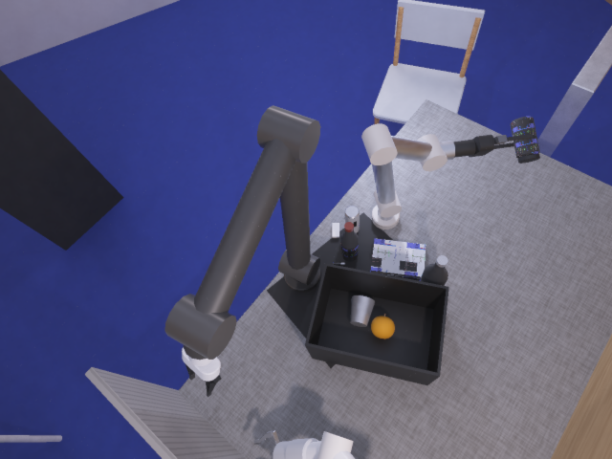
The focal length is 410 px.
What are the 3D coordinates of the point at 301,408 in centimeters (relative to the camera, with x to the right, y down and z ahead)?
(-1.3, 57.2, 130.7)

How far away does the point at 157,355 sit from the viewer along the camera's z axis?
2.221 m

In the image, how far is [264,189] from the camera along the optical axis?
89.2cm

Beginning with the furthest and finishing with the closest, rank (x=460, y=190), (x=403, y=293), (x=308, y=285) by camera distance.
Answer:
(x=460, y=190) > (x=308, y=285) > (x=403, y=293)

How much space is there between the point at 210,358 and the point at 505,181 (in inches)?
51.69

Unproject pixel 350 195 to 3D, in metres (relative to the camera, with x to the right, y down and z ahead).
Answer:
(0.180, -0.137, 1.645)

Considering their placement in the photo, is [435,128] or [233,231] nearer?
[233,231]

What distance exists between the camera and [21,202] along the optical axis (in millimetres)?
2185

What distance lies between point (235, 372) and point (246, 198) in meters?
0.740

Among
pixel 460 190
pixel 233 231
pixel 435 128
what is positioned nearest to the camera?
pixel 233 231

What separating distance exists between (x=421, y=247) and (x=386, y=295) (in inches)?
9.29

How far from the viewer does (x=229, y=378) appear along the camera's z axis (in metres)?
1.375

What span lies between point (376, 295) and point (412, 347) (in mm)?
207

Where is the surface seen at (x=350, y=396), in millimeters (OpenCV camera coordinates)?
(143, 534, 1307)

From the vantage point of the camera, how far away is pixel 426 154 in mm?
1249

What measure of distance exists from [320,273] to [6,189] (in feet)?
5.576

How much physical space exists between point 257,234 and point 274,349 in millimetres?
644

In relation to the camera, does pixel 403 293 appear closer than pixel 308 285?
Yes

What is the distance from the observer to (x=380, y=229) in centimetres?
156.2

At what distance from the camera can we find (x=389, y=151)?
3.728 ft

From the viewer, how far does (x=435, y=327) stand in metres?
1.285

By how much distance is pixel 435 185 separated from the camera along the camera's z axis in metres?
1.624
